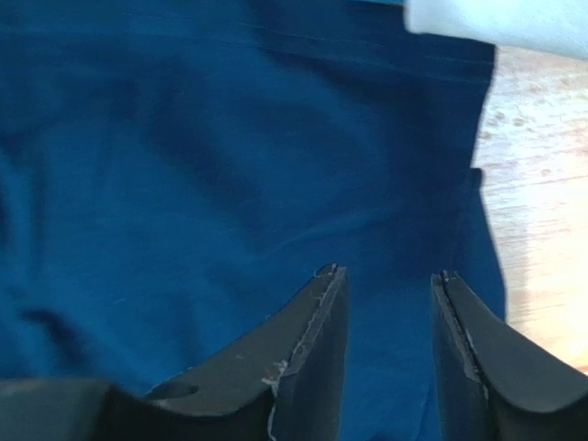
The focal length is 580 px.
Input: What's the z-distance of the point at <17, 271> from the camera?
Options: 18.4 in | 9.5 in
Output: 9.5 in
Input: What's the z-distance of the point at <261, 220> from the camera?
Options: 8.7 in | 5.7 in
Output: 8.7 in
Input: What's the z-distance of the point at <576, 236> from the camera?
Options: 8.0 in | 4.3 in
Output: 8.0 in
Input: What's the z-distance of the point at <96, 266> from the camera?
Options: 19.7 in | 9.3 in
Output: 9.3 in
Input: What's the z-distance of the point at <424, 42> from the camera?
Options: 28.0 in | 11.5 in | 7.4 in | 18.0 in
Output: 7.4 in
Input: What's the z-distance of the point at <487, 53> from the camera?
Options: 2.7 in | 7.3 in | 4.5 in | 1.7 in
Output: 7.3 in
